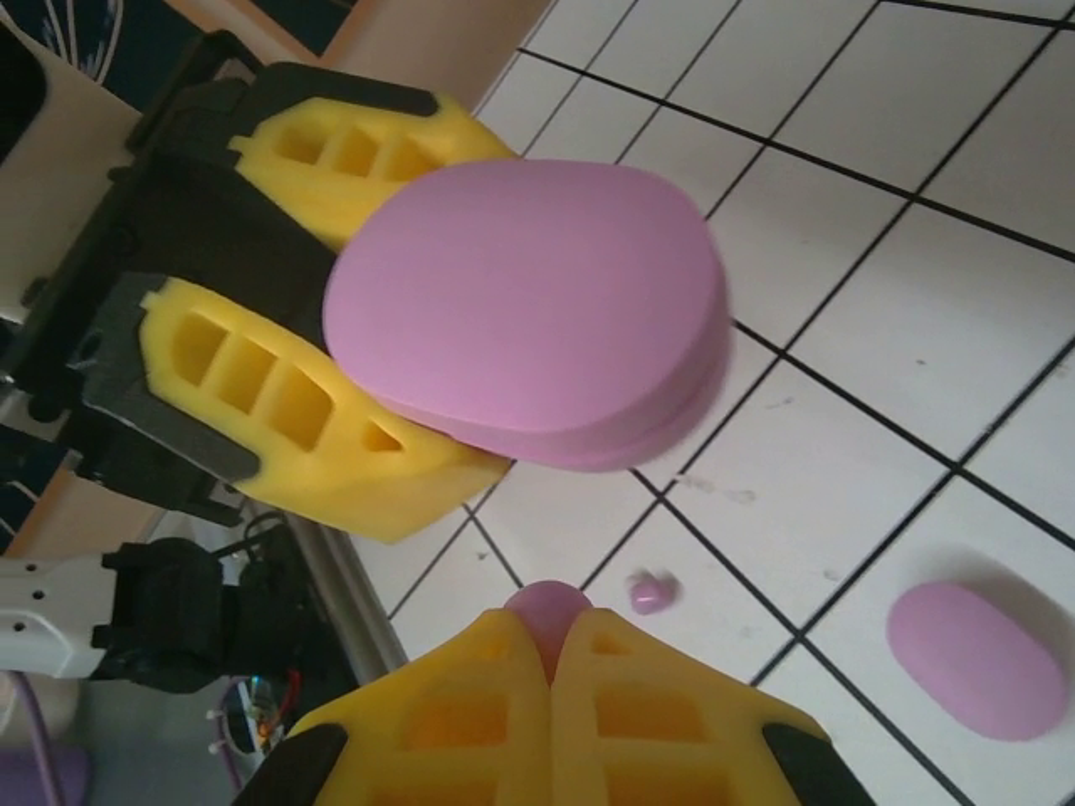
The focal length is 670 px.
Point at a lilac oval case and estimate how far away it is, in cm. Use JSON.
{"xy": [986, 672], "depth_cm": 24.0}
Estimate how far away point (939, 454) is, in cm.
28.8
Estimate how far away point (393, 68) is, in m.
0.626
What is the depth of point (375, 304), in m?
0.094
